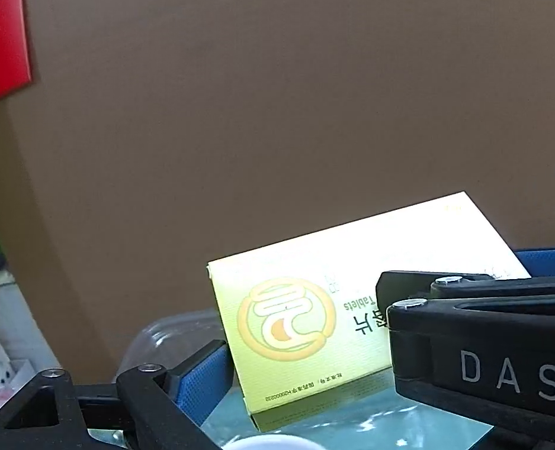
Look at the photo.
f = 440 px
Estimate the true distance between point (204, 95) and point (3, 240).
Approx. 26.5 cm
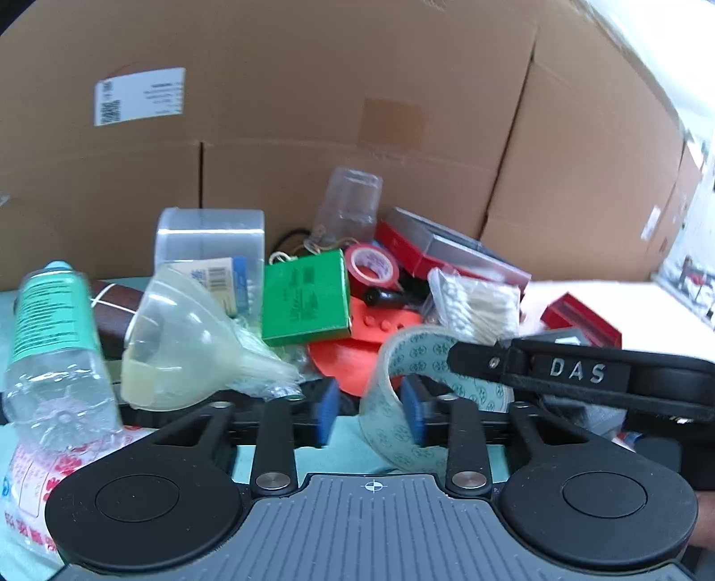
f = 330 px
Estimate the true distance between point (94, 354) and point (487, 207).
Approx. 42.2 cm
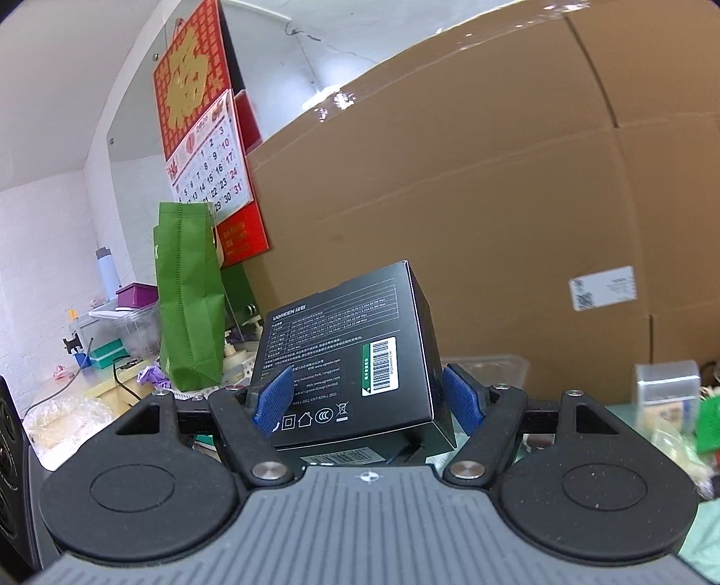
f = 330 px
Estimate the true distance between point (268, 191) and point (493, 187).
Approx. 37.2 cm
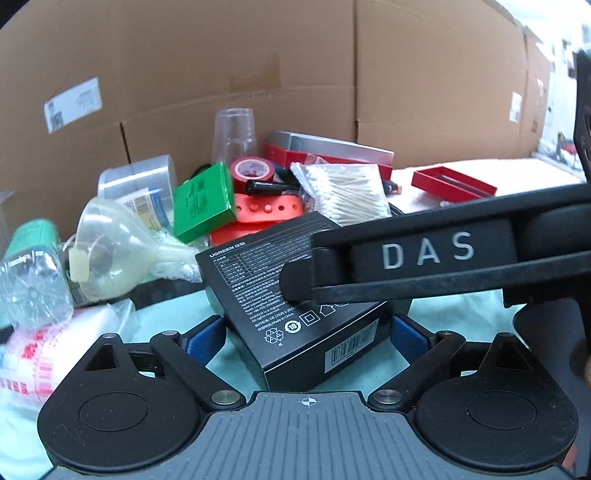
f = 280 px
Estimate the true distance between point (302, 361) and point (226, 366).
Approx. 6.1 cm
